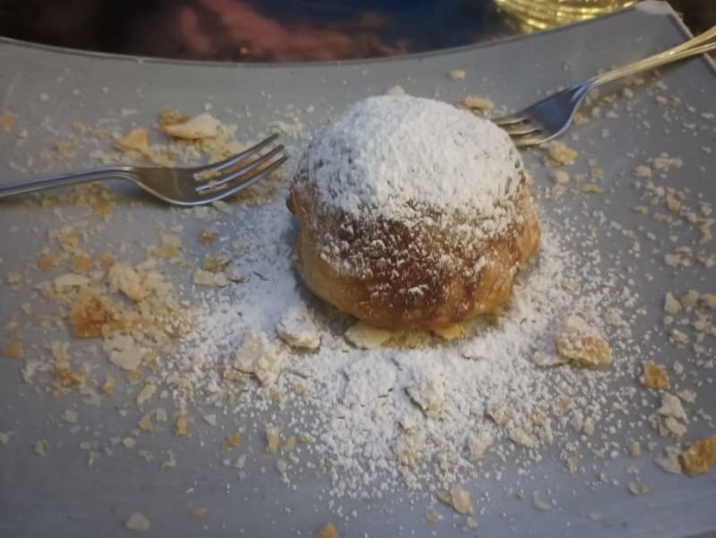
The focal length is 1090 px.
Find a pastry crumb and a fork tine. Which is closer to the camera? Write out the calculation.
Pastry crumb: at (582, 344), depth ≈ 36.3 cm
Fork tine: at (241, 170), depth ≈ 41.3 cm
Compare the depths: 36.3 < 41.3
Closer: pastry crumb
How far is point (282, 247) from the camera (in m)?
0.396
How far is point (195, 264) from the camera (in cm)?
38.9
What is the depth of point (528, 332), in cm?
37.3
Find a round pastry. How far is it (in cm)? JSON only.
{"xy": [413, 214], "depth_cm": 35.7}
